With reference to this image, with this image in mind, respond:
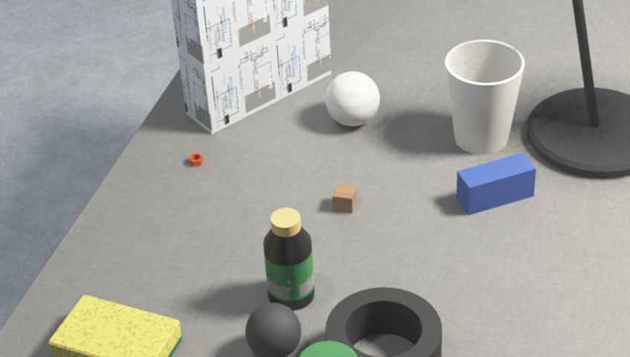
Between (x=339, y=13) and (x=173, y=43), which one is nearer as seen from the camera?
(x=339, y=13)

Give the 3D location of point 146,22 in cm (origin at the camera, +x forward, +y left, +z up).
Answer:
(300.3, 38.6, 35.7)

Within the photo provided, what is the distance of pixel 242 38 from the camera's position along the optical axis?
157.2cm

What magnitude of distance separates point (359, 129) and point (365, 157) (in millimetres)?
55

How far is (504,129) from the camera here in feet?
5.071

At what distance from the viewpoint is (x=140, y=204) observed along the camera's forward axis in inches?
59.96

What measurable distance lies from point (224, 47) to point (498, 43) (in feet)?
1.067

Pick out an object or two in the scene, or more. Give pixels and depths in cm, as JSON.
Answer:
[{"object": "block", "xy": [495, 184], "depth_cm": 146.7}, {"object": "nut", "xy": [196, 159], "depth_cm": 158.1}]

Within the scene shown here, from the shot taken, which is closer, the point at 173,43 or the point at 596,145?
the point at 596,145

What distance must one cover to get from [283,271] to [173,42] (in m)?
1.665

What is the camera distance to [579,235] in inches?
57.03

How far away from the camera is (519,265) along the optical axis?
4.647 feet

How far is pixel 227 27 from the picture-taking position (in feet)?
5.078

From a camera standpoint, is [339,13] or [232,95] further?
[339,13]

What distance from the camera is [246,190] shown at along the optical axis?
5.029ft

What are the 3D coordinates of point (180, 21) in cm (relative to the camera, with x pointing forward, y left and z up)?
(155.2, 16.0, 18.5)

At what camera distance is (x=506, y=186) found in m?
1.476

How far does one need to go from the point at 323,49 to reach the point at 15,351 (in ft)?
1.867
